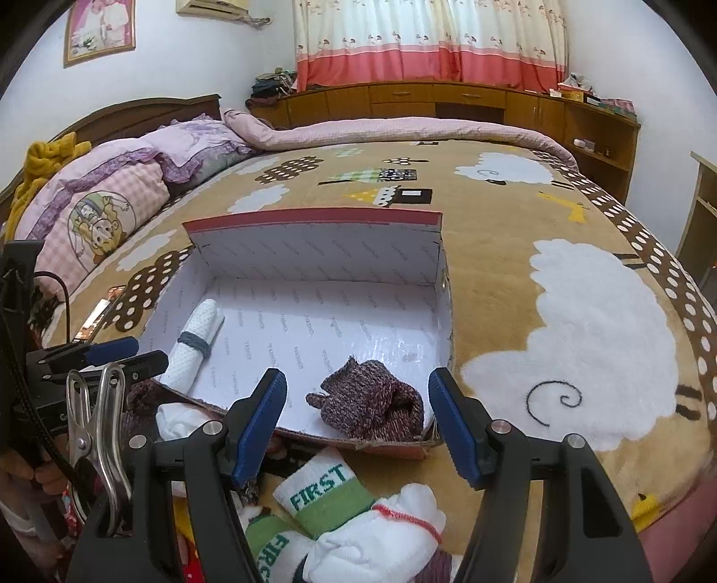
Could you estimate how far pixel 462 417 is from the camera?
3.18 inches

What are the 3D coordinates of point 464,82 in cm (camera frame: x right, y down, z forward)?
(84.7, -175.0, 157.1)

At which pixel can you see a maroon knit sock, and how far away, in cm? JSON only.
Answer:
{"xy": [372, 406], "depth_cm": 15.7}

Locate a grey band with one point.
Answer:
(195, 343)

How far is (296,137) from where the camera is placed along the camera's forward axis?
106.1 centimetres

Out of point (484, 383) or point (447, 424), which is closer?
point (447, 424)

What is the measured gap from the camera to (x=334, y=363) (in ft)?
0.731

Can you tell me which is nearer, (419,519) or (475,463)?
(475,463)

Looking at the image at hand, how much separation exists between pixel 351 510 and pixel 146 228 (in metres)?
0.952

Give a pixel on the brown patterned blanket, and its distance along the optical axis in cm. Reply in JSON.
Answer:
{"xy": [582, 314], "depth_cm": 21.7}

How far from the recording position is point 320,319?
0.255 m

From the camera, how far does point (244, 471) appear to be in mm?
65

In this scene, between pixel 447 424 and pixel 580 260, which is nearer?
pixel 447 424

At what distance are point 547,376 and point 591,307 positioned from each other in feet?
0.390

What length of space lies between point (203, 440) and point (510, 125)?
2522 millimetres

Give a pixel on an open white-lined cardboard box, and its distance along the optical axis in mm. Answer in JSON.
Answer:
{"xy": [313, 247], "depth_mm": 257}

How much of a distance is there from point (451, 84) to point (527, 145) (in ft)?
4.416

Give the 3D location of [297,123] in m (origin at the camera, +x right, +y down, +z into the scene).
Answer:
(-0.555, -1.601, 2.064)

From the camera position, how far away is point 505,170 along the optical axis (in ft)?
1.921

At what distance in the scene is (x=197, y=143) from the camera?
2.841ft

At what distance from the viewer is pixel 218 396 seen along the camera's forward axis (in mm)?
213
